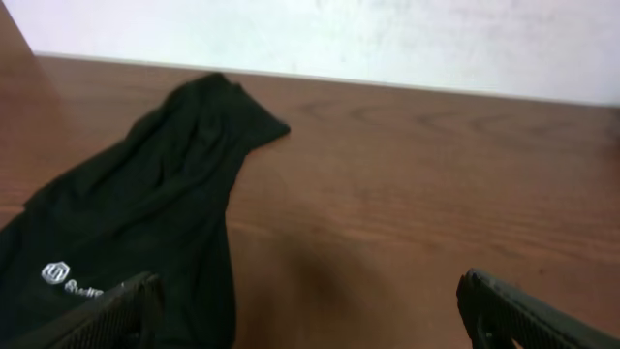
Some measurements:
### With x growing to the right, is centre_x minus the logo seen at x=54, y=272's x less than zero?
no

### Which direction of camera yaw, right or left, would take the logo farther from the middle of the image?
right

